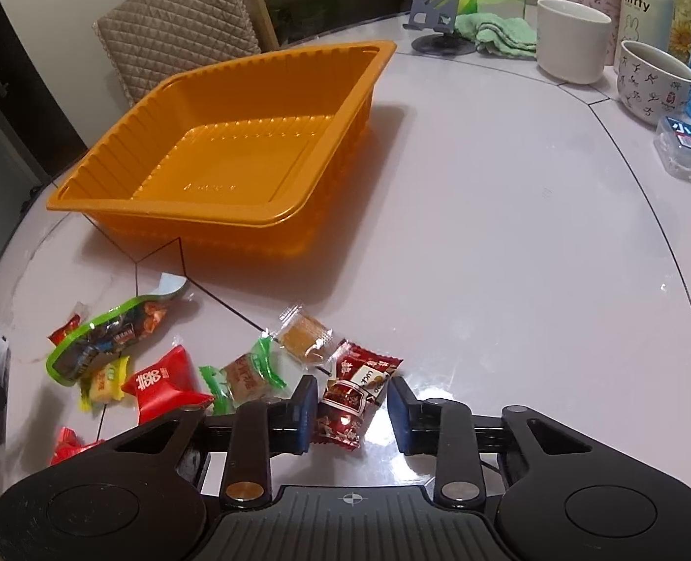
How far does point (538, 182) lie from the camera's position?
23.1cm

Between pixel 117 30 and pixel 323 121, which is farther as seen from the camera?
pixel 117 30

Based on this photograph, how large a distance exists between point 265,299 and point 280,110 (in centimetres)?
21.3

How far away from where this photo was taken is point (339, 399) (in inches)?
6.31

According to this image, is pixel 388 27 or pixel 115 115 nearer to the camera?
pixel 388 27

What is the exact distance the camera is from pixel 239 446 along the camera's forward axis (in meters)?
0.071

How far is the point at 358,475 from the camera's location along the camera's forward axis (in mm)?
154

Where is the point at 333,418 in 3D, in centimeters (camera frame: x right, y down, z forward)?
(-0.5, 6.1, 15.5)

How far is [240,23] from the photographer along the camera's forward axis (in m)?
0.849

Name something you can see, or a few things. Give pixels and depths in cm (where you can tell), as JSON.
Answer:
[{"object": "phone stand", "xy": [437, 16], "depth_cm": 34.2}, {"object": "patterned cup", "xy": [653, 82]}, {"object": "red packet", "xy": [161, 382], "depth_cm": 16.5}, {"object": "green-ended candy", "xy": [245, 377], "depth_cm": 17.5}, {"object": "clear biscuit packet", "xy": [306, 336]}, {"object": "green-edged bag", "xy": [107, 340], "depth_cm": 19.7}]

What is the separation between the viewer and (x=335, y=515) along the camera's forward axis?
5.0cm

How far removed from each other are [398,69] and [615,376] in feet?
1.227

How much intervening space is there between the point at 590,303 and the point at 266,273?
198 millimetres

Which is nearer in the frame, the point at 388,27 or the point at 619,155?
the point at 619,155

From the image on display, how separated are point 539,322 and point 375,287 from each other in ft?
0.309

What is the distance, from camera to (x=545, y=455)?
61 mm

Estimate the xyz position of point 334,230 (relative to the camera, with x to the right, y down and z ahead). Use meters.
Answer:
(-0.007, -0.033, 0.241)

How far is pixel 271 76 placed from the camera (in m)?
0.310
